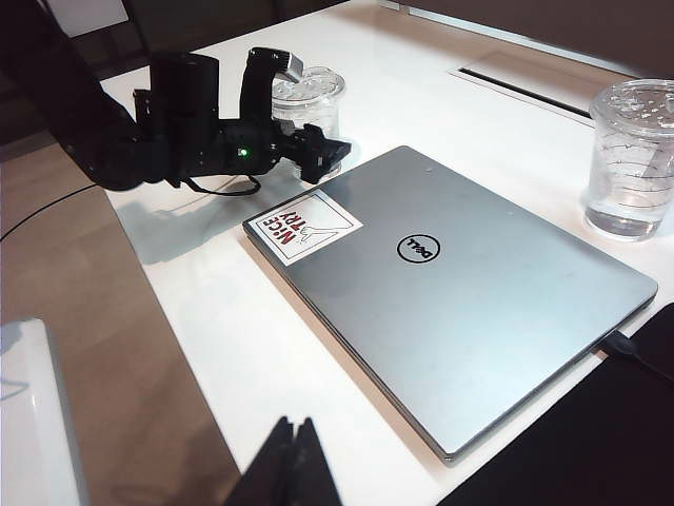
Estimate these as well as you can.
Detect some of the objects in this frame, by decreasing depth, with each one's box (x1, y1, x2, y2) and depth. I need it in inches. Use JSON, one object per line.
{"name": "silver laptop", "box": [243, 147, 657, 459], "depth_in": 15.8}
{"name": "black mat", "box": [439, 304, 674, 506], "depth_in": 12.4}

